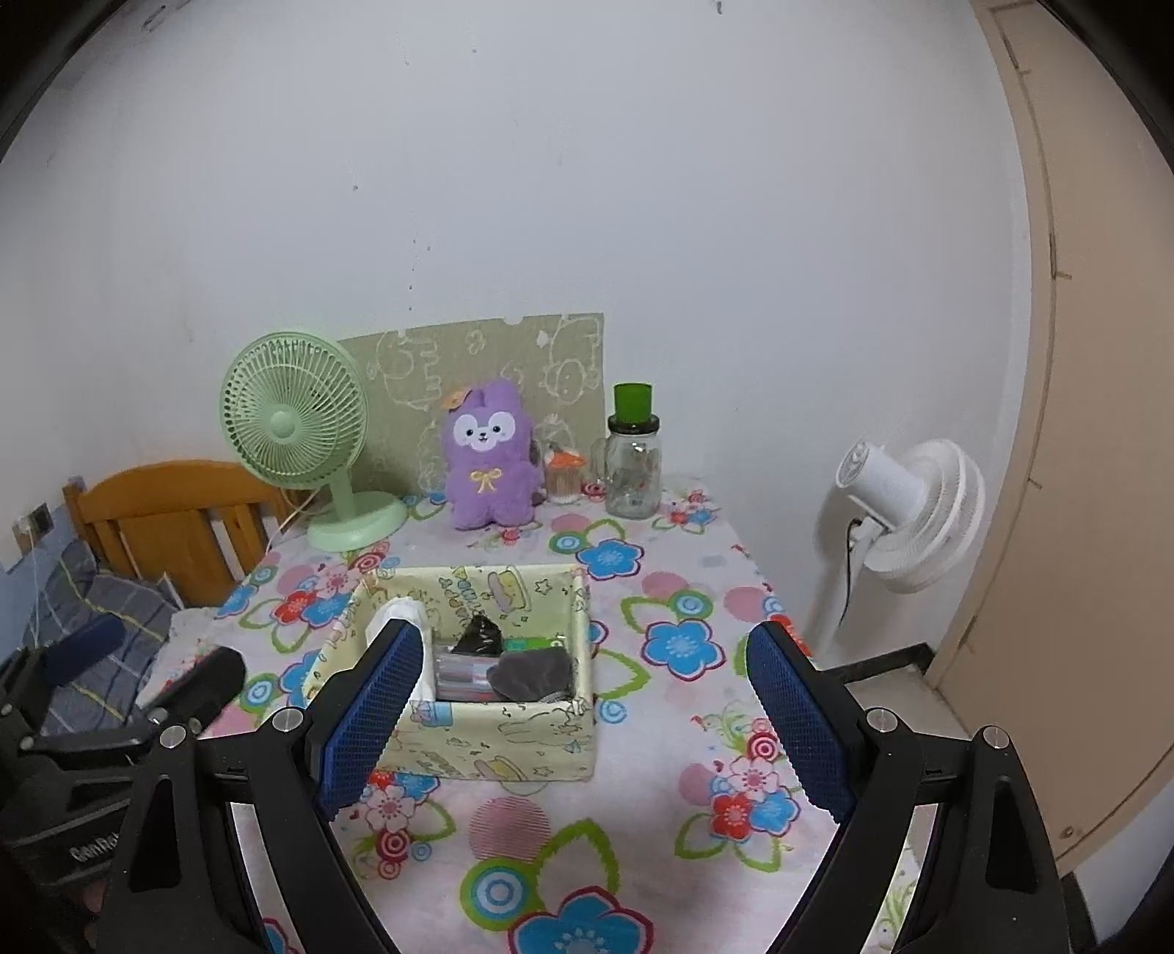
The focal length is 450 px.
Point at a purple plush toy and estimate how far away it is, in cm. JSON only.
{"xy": [491, 485], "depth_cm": 61.0}
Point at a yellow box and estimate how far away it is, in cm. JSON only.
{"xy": [536, 604], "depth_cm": 38.0}
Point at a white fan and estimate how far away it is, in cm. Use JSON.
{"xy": [923, 501], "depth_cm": 59.3}
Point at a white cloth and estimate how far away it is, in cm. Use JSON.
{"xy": [401, 607], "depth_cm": 28.7}
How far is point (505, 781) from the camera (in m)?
0.29
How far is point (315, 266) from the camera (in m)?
0.56
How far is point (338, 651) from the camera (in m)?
0.29
